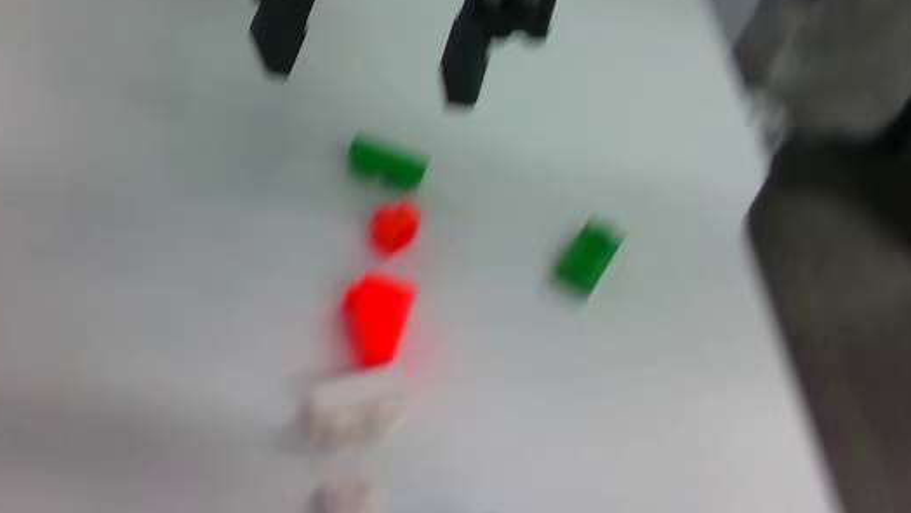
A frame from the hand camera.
Question: Before I do anything, I need to know how wide the red block located at (378, 303) is. Use a full sentence.
Answer: To fit around the red block located at (378, 303), the fingers should spread 2.2 centimeters.

Question: Need to know how long the red block located at (378, 303) is before moving on. Use a full sentence.
Answer: The real-world length of the red block located at (378, 303) comes to approximately 3.1 centimeters.

Question: Determine whether the green block located at (591, 251) is wider than 3 centimeters.
Answer: no

